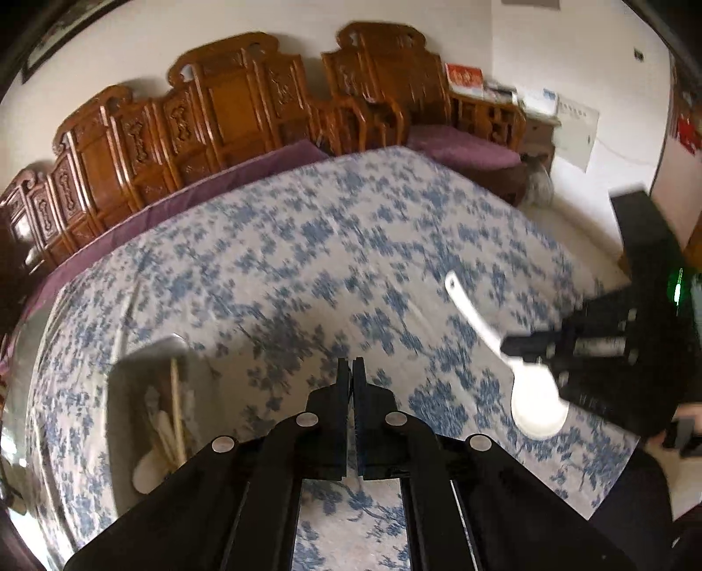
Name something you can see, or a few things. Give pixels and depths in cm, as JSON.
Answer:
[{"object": "box", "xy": [145, 395], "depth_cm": 22.5}, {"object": "spoon", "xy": [532, 399], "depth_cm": 17.5}]

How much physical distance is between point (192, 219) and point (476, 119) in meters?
1.371

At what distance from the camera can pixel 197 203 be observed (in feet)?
2.665

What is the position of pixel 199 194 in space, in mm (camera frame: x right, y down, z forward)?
(-578, -399, 859)

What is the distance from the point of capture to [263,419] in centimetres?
22.6

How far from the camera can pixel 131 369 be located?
0.726 ft

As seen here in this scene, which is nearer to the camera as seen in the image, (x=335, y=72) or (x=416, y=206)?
(x=416, y=206)

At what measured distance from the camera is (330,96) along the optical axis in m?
1.036

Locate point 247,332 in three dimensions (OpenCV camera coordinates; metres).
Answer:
(-0.119, 0.039, 0.293)

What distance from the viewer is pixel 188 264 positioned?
1.284 feet

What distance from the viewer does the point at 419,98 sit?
3.739ft

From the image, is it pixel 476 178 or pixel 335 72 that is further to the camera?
pixel 335 72

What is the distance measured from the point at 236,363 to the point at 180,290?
0.179 metres

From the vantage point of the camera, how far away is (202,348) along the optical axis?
283mm

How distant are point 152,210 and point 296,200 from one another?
2.700 ft

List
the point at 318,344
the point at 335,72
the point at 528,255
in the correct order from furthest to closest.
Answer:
the point at 335,72 → the point at 528,255 → the point at 318,344

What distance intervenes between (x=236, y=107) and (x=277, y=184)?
2.475ft

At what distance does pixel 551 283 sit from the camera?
0.303 metres
